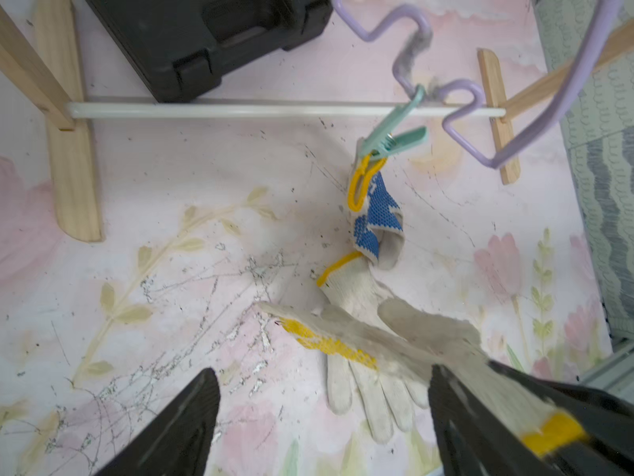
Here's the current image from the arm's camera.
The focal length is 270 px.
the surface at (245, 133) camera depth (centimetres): 31.5
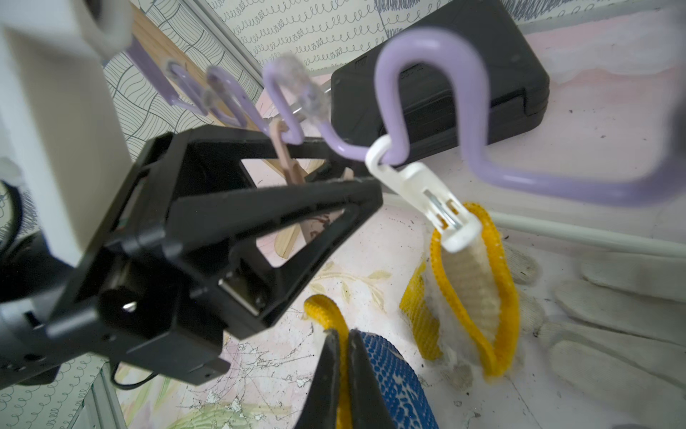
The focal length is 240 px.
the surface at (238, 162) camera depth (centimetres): 12.5
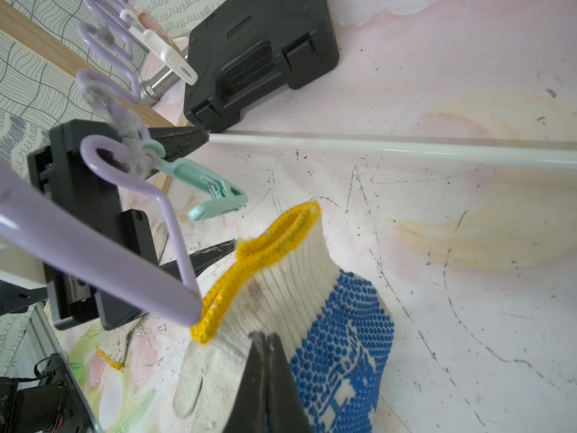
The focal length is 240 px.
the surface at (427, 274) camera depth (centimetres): 22.1
